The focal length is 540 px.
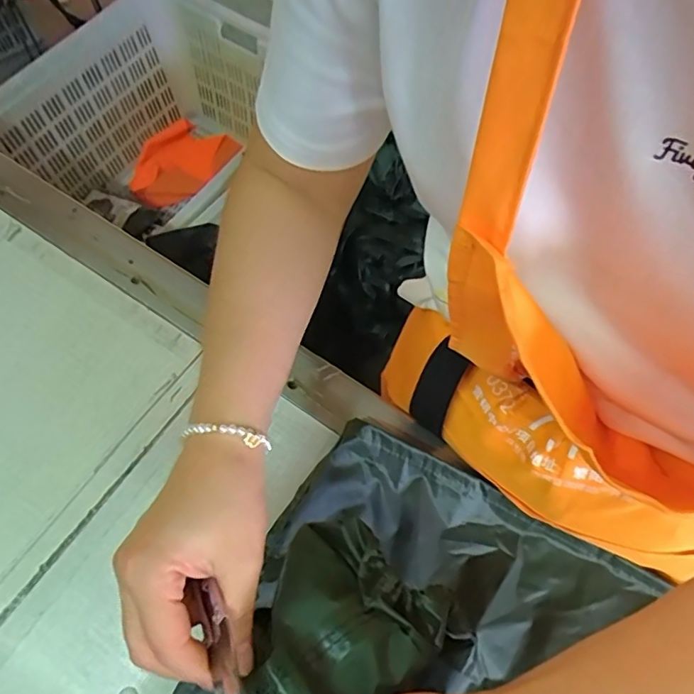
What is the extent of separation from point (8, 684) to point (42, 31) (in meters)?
1.987

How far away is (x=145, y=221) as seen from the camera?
1399 mm

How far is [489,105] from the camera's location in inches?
7.22

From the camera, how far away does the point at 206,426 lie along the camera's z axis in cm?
28.3

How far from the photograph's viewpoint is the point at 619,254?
21.3 centimetres

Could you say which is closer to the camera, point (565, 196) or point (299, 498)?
point (565, 196)

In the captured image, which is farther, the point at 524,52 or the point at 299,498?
the point at 299,498

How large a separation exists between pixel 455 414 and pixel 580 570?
0.526ft

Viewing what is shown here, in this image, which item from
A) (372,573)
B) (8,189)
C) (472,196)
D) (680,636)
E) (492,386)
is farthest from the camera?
(8,189)

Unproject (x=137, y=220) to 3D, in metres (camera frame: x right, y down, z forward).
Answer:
(-0.537, -0.324, 1.381)

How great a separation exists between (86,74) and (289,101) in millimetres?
1354

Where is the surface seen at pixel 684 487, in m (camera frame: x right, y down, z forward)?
(0.177, 0.074, 0.283)

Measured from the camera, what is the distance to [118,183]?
1.552 m

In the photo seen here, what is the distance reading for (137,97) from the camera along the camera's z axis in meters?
1.511

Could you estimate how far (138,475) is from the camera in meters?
0.438

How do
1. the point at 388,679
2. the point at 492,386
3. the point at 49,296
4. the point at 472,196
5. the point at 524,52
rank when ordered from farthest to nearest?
1. the point at 49,296
2. the point at 492,386
3. the point at 388,679
4. the point at 472,196
5. the point at 524,52

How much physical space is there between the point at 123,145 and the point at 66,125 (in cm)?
18.9

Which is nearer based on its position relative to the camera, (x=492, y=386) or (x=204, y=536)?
(x=204, y=536)

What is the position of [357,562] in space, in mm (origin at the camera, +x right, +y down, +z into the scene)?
(6, 126, 316)

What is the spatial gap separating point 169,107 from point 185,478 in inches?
62.72

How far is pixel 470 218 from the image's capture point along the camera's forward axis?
8.01 inches

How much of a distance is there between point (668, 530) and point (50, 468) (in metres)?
0.464

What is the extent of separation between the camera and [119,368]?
18.74 inches
